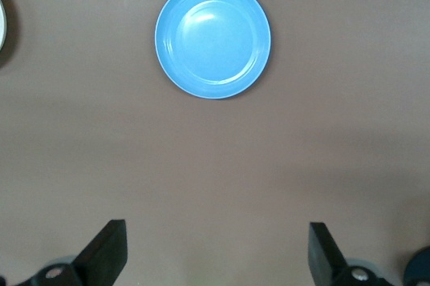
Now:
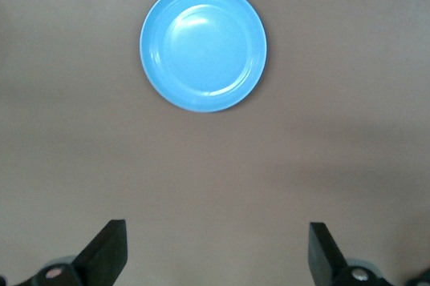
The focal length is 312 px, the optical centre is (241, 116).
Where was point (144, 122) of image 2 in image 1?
[157, 108]
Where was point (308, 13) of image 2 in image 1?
[309, 8]
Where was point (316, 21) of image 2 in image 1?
[316, 15]
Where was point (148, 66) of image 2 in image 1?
[162, 56]
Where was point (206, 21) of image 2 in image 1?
[215, 15]
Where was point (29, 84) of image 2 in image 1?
[52, 73]
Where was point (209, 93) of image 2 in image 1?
[218, 81]
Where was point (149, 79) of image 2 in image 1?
[163, 69]
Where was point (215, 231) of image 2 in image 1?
[222, 211]
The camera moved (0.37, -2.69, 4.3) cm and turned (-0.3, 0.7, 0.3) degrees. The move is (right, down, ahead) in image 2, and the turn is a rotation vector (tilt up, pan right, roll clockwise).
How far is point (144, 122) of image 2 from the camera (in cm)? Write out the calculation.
Same point in image 1: (157, 108)
Lens distortion: small
Without the rotation = (157, 108) rotated by (0.3, -0.7, -0.3) degrees = (153, 107)
Parallax in y = 107 - 122 = -15 px
Pixels from centre = 107 - 116 = -9 px
Depth = (focal length * move down - pixels from centre * move ahead) / parallax = (312 * (-2.69) - (-9) * 4.3) / (-15) = (-839.28 - (-38.7)) / (-15) = -800.58 / (-15) = 53.4 cm
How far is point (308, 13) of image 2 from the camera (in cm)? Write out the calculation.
Same point in image 1: (309, 8)
Lens distortion: small
Without the rotation = (309, 8) rotated by (0.3, -0.7, -0.3) degrees = (305, 6)
Parallax in y = 6 - 13 = -7 px, too small to triangulate
Depth by eye: about 49.0 cm
